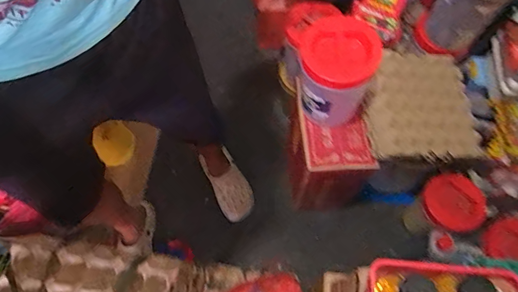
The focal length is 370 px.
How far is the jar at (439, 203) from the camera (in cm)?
108.3
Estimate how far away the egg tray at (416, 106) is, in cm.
93.1
